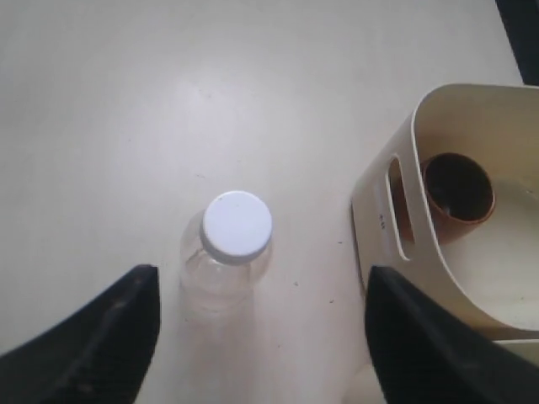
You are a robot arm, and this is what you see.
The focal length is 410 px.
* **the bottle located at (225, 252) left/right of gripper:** Left
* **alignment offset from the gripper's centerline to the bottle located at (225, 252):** Left by 0.021 m, then down by 0.036 m
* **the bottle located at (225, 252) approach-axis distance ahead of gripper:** 0.089 m
